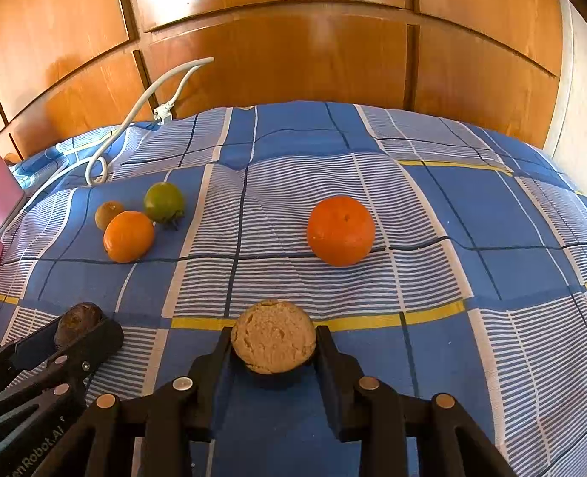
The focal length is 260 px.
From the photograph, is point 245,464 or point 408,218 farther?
point 408,218

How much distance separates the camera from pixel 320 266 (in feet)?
0.490

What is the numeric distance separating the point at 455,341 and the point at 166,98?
0.439 metres

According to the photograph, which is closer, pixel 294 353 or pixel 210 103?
pixel 294 353

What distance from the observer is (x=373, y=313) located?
0.125 m

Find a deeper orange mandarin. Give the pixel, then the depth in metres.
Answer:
[341,230], 0.134 metres

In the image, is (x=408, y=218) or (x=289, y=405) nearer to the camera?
(x=289, y=405)

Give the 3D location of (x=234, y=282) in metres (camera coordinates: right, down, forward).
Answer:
(-0.034, 0.025, 0.145)

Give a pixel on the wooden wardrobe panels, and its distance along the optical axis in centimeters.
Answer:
(280,52), 29.3 centimeters

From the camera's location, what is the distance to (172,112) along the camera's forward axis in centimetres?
33.7

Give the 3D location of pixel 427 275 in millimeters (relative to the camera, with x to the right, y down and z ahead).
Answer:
(78, 20, 137)

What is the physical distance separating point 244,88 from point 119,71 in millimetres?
205

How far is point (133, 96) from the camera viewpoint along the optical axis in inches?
12.13

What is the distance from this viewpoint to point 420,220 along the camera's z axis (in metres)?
0.168

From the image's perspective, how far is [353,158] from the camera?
8.87 inches

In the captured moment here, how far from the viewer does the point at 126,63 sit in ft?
0.878

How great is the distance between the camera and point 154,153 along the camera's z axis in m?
0.270

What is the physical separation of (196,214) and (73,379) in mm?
147

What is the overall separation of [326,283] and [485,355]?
0.322ft
